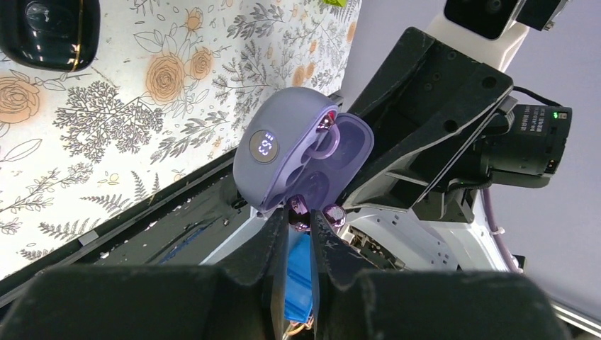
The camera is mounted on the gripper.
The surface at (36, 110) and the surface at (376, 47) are 612 mm apart.
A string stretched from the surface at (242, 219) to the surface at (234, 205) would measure 55 mm.
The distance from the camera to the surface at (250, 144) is 142 mm.
